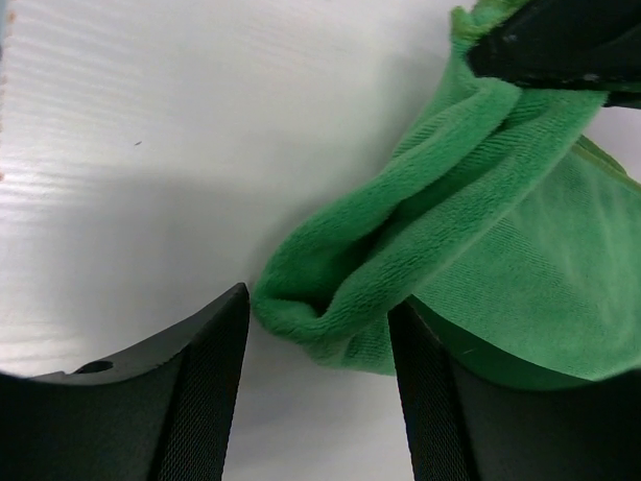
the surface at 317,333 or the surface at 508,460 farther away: surface at 317,333
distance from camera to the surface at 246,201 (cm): 15
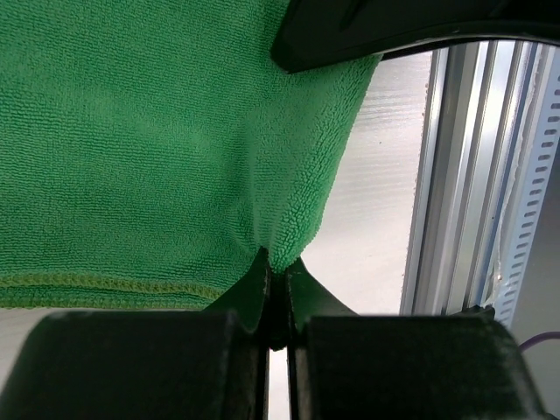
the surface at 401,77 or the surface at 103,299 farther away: surface at 401,77
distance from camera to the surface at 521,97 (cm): 27
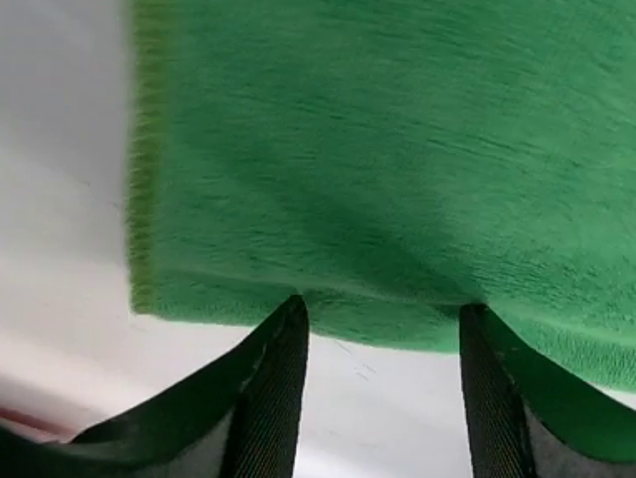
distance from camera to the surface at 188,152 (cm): 12
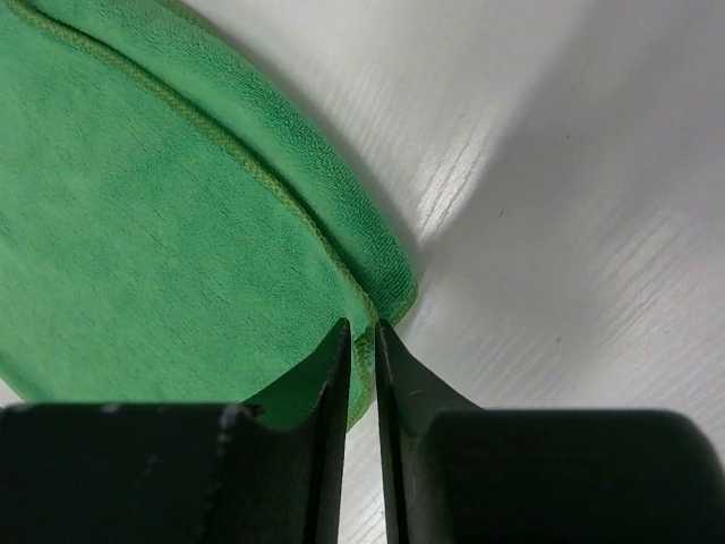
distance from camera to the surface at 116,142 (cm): 20
